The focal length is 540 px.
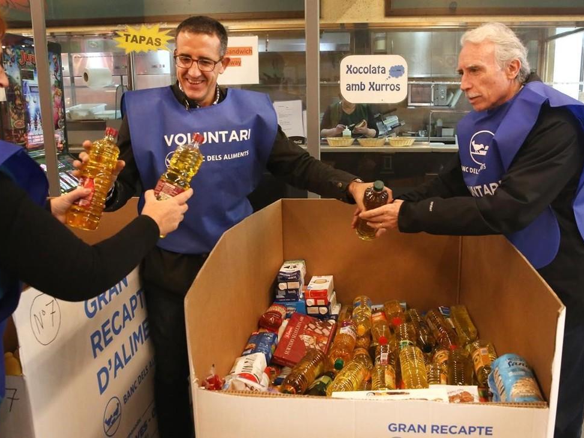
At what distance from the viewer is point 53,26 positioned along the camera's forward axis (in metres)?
3.11

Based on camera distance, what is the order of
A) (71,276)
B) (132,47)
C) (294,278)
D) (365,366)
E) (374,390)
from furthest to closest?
(132,47) > (294,278) > (365,366) > (374,390) > (71,276)

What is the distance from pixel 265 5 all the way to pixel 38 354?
249 centimetres

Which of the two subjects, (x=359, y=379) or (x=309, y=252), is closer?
(x=359, y=379)

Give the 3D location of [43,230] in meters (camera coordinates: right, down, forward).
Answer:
(-0.43, 0.02, 0.93)

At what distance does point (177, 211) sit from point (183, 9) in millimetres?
2358

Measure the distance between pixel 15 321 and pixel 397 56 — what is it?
2186 mm

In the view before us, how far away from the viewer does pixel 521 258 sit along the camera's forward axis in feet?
4.95

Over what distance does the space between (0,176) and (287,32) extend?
258 cm

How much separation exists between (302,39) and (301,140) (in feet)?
2.21

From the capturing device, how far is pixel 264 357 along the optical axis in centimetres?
181

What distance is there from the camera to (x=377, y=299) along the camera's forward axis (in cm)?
244

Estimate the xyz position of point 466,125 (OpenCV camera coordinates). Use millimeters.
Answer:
(605, -325, 1872)

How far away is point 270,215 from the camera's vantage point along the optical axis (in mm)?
2227

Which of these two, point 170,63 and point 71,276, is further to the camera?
point 170,63

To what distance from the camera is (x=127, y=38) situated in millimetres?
2940

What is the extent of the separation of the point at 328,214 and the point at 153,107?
0.90 meters

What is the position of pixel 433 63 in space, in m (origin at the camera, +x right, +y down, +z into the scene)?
(0.87, -0.95, 3.30)

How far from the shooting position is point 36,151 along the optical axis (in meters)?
3.52

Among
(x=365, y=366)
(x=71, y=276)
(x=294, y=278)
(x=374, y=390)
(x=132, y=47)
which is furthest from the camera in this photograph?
(x=132, y=47)

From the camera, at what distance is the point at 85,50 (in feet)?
10.6

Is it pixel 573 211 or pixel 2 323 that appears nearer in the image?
pixel 2 323

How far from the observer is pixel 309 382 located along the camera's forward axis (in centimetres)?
178
